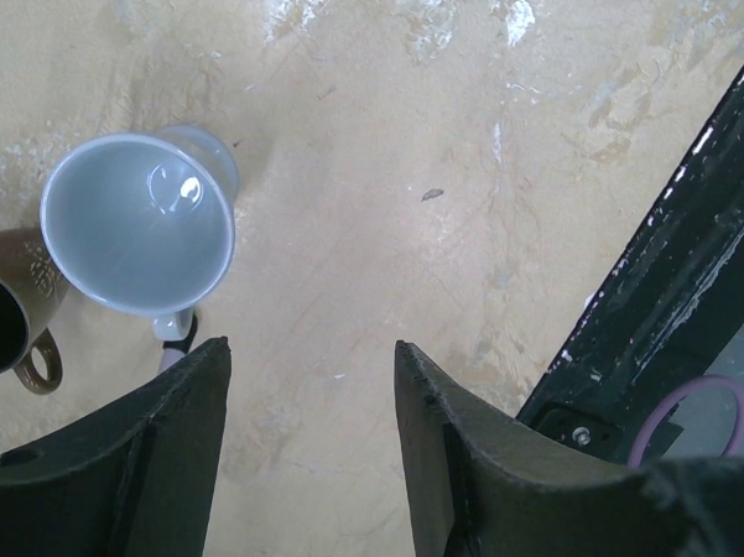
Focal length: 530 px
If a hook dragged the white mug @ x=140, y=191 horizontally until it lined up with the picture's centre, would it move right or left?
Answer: Right
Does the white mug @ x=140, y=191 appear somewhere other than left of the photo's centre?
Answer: No
